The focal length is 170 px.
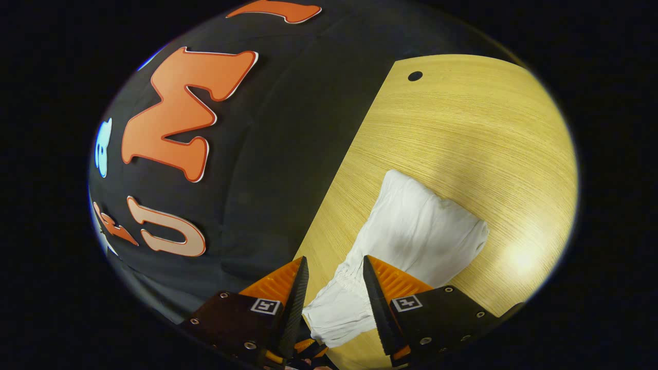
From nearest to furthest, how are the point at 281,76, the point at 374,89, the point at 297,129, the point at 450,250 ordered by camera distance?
the point at 450,250, the point at 281,76, the point at 297,129, the point at 374,89

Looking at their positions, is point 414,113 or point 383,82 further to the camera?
point 383,82

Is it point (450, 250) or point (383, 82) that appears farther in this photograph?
point (383, 82)

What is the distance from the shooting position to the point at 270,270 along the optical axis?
556mm

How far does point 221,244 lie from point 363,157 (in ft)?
1.659

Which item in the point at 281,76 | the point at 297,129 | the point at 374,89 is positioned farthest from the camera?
the point at 374,89

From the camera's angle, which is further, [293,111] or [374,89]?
[374,89]

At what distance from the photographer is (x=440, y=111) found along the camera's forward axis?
235mm

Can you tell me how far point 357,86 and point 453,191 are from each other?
387 mm

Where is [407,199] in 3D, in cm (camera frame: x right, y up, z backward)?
(12.9, -1.9, -25.0)

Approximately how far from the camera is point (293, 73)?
0.272 meters

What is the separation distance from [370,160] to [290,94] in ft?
0.832

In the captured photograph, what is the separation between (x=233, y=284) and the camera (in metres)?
0.479

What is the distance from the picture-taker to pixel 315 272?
1.369 ft

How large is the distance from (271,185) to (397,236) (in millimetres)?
313

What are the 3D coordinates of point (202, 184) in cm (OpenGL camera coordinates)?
(-29.4, 1.1, -29.6)

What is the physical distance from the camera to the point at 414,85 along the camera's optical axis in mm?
303

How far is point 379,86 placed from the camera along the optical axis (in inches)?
15.96

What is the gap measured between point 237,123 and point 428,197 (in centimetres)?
38.6

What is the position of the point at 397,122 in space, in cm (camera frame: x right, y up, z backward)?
(15.8, 17.6, -33.1)

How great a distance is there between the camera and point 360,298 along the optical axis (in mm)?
253

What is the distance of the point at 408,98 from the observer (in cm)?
31.4

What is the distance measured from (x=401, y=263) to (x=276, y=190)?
34.0cm
